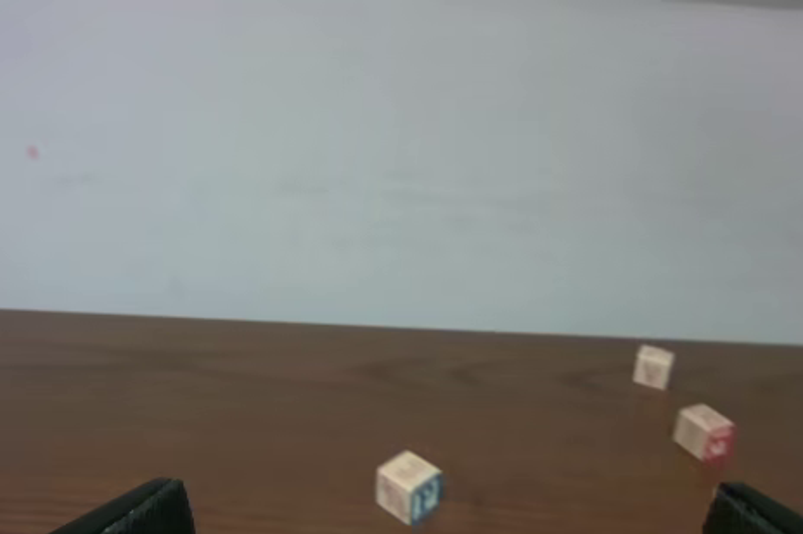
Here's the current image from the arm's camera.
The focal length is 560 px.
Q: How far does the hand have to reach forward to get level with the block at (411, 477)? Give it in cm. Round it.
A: around 21 centimetres
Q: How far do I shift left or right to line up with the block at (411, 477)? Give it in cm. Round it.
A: left: 2 centimetres
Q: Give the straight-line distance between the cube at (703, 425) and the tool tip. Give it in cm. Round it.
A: around 40 centimetres
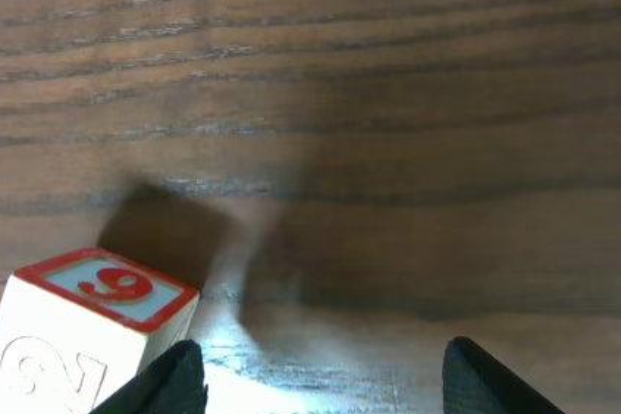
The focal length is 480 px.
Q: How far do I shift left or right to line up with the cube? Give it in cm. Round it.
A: left: 4 centimetres
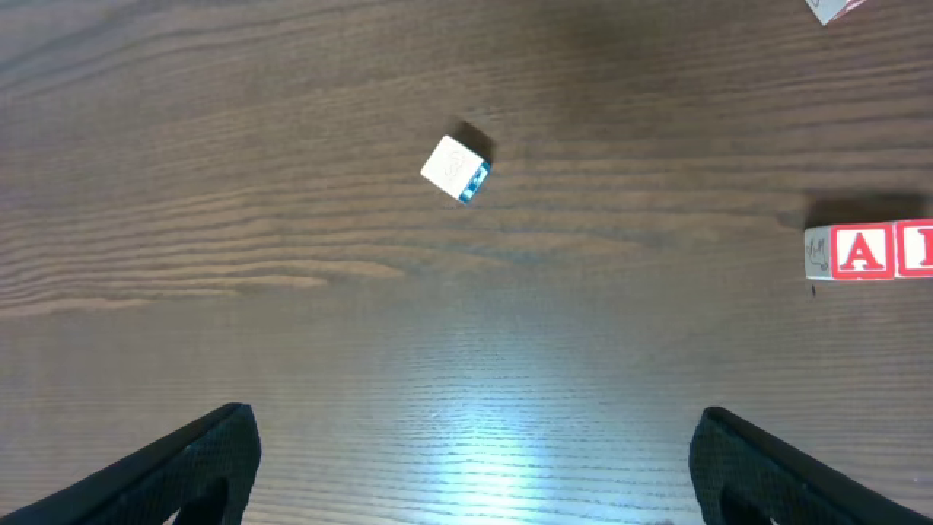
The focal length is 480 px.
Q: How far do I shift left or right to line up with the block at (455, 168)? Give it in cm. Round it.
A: left: 1 centimetre
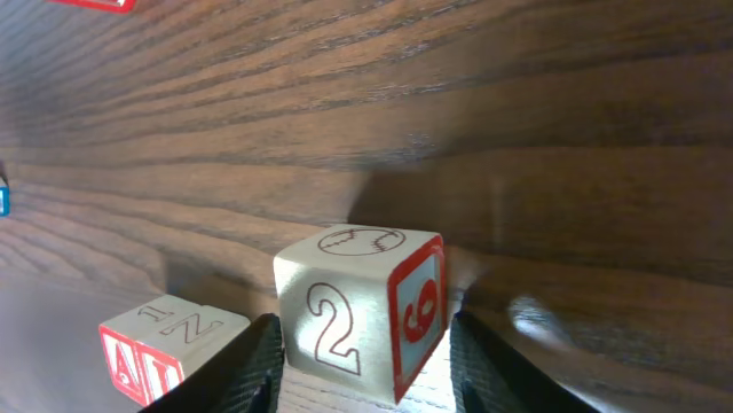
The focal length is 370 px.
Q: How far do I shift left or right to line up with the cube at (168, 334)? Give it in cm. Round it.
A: left: 7 centimetres
